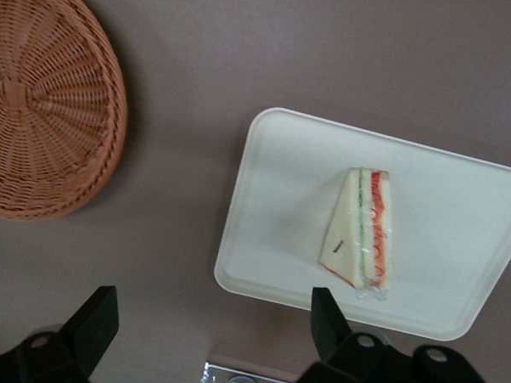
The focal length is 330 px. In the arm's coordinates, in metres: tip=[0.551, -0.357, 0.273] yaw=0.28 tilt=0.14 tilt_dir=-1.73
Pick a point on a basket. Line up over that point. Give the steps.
Basket: at (47, 98)
Where the gripper would land: (242, 167)
Offset right in the picture ≈ -0.231 m
Offset up in the picture ≈ 0.087 m
Picture right, in the arm's axes = (cos(yaw), sin(yaw)) = (cos(0.28), sin(0.28)) = (0.961, 0.276)
Picture up, in the arm's axes = (-sin(yaw), cos(yaw)) = (-0.276, 0.961)
Move = offset right × picture right + offset up × picture up = -0.231 × (0.961, 0.276) + 0.087 × (-0.276, 0.961) = (-0.246, 0.020) m
Goal = tip + move = (0.551, -0.357) + (-0.246, 0.020) = (0.305, -0.337) m
Distance to move = √((-0.246)² + 0.020²) = 0.247 m
Lined up already (within 0.02 m)? 0.247 ≥ 0.02, so no
